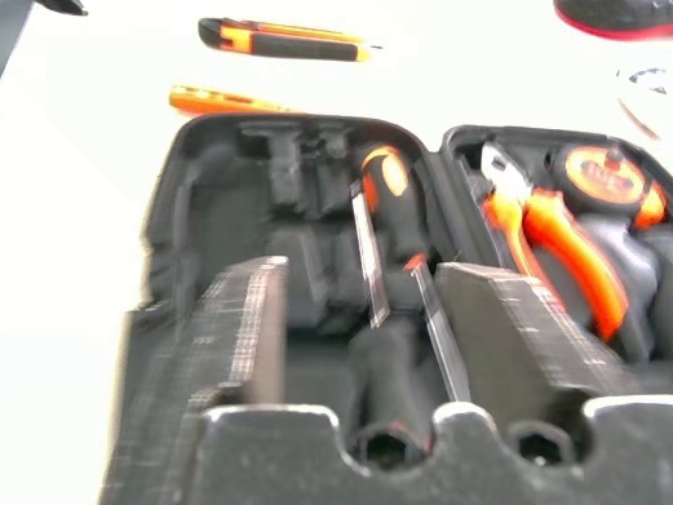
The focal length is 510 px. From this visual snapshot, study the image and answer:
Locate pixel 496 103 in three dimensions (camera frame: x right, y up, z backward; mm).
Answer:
(119, 111, -381)

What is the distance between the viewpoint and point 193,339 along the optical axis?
0.233ft

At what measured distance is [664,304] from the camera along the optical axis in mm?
234

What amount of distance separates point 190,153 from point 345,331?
13.6 cm

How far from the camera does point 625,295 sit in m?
0.236

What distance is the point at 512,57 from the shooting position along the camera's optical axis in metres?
0.442

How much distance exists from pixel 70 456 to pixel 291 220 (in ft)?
0.474

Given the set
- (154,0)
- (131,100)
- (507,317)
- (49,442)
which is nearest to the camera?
(507,317)

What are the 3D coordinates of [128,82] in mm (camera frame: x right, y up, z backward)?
(-141, 116, -345)

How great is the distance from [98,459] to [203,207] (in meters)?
0.132

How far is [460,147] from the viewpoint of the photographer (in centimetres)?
30.7

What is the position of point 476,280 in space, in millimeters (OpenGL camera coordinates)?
(25, -5, -90)

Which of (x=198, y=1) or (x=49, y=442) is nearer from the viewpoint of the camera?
(x=49, y=442)

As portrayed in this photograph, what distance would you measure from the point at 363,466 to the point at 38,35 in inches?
17.12

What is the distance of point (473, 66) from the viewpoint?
1.377 ft

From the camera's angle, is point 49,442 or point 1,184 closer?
point 49,442

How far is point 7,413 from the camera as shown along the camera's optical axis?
0.181 metres

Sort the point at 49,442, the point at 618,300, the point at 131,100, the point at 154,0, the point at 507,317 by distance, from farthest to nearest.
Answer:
the point at 154,0 > the point at 131,100 > the point at 618,300 > the point at 49,442 > the point at 507,317

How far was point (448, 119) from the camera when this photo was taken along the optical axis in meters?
0.355

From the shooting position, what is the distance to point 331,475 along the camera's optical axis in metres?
0.053

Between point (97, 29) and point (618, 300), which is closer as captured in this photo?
point (618, 300)

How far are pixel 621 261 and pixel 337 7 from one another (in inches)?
13.46

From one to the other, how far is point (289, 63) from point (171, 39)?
0.094 metres
